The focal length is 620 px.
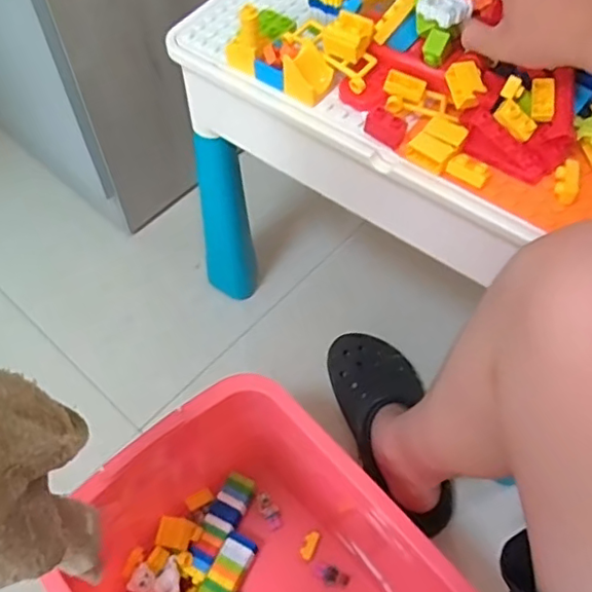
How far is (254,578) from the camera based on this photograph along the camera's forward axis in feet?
2.404

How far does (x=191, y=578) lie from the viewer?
2.289ft

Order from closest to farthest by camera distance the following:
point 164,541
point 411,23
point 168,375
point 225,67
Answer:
point 411,23 → point 225,67 → point 164,541 → point 168,375

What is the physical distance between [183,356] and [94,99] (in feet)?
1.204

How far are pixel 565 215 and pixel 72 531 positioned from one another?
1.429 feet

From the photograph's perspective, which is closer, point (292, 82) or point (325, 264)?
point (292, 82)

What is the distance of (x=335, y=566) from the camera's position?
731mm

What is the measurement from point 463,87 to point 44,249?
72.1 centimetres

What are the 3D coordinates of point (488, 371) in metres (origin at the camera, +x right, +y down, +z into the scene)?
(0.132, 0.052, 0.428)

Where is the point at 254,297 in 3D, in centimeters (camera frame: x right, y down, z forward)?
(-6.3, 0.2, 95.0)

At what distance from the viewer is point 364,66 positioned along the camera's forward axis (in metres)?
0.527

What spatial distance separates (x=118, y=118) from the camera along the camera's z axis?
82.0cm

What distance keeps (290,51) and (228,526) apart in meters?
0.520

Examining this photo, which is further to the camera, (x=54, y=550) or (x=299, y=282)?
(x=299, y=282)

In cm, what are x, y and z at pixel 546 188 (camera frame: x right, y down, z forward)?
(19.2, -8.3, 47.9)

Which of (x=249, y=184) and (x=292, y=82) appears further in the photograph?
(x=249, y=184)

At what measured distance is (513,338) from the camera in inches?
15.40

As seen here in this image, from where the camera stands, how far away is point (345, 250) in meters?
0.948

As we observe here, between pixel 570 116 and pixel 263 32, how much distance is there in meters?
0.269

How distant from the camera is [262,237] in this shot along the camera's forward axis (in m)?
0.951

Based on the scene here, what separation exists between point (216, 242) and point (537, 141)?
447 millimetres

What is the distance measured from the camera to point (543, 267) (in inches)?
14.42

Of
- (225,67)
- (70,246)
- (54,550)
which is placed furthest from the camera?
(70,246)
